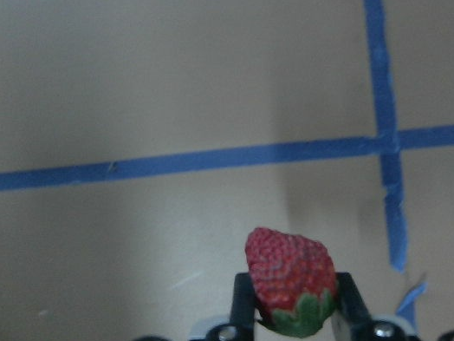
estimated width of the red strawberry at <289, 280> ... 2.9 cm.
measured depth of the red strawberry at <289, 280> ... 13.6 cm.
